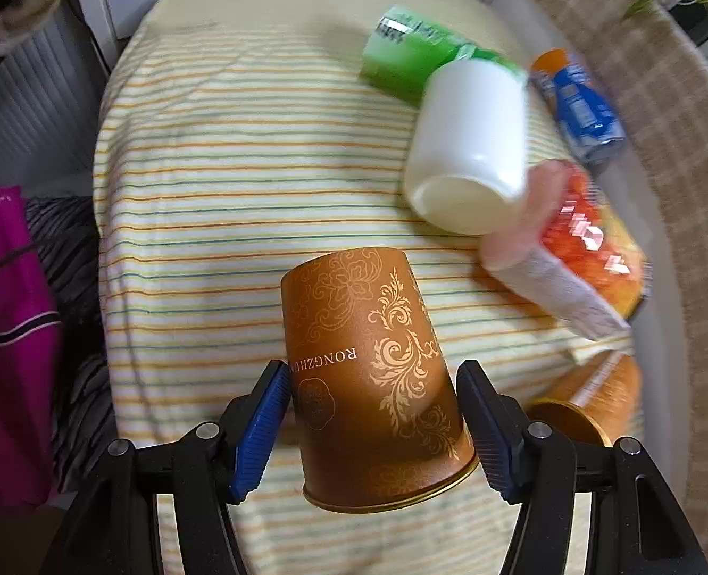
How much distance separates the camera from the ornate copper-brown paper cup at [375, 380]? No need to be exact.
9 cm

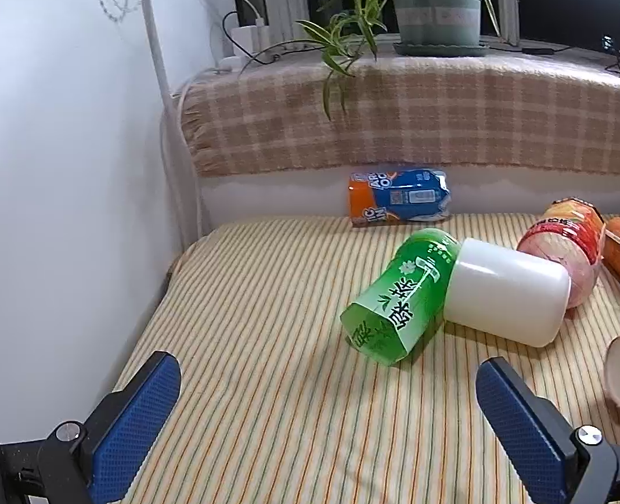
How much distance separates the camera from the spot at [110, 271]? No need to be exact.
36 cm

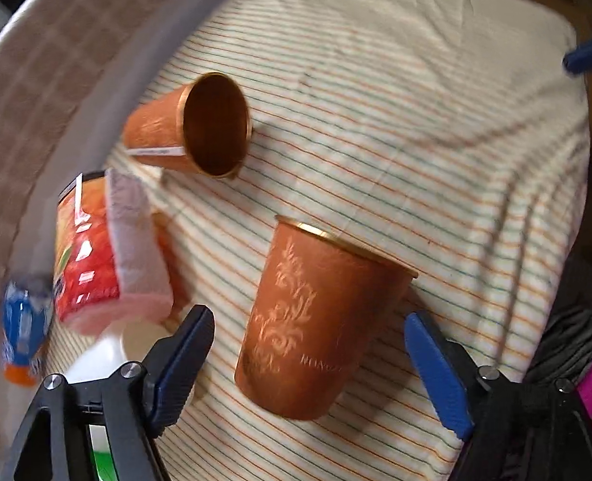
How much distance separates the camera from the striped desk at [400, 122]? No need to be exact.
18 cm

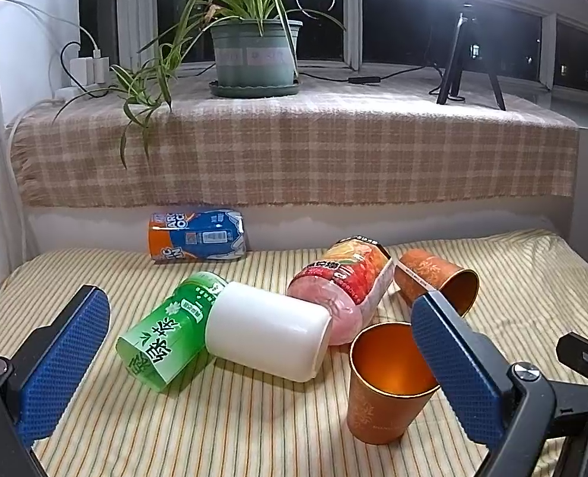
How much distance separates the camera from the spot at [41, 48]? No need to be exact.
46 cm

